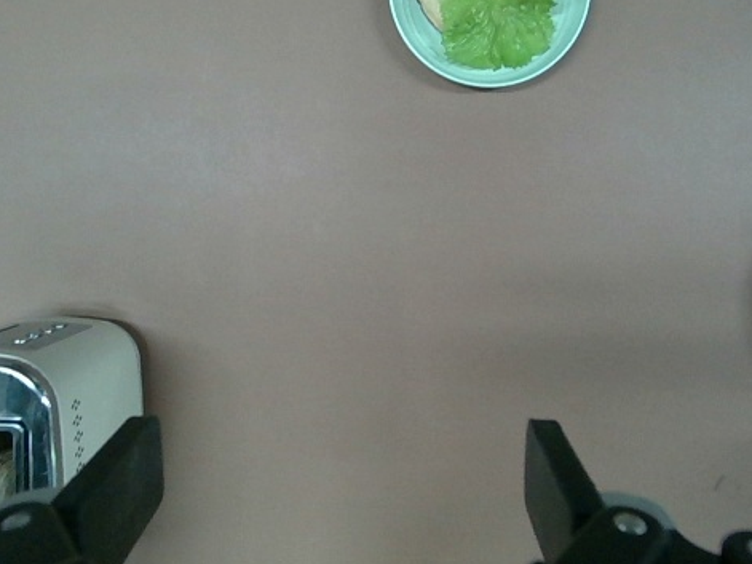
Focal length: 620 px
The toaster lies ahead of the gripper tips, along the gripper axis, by thirty centimetres.
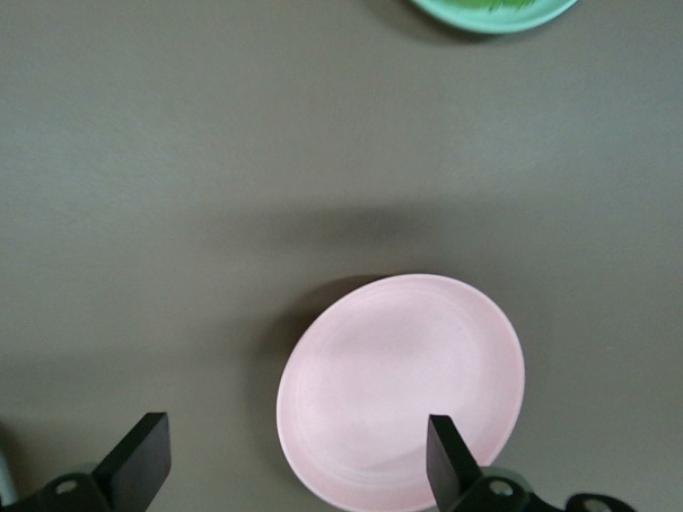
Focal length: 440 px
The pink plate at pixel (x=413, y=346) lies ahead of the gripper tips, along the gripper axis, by nineteen centimetres.
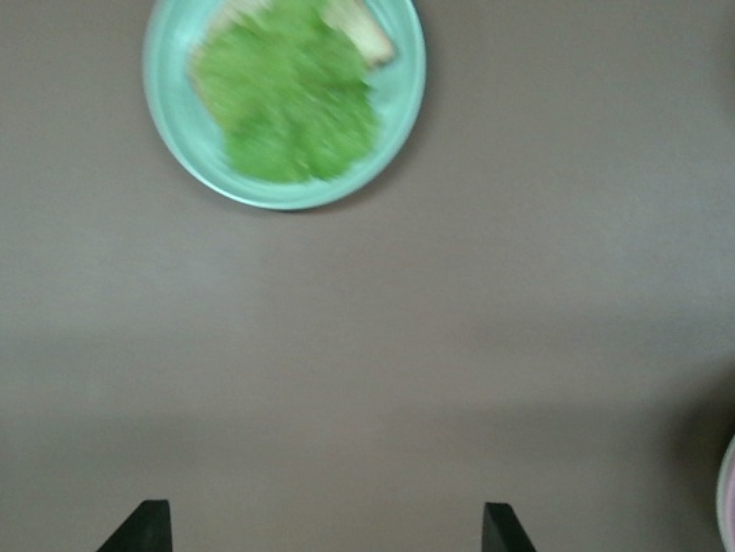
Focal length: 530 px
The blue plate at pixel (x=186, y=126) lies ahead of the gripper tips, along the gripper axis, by twenty-four centimetres.
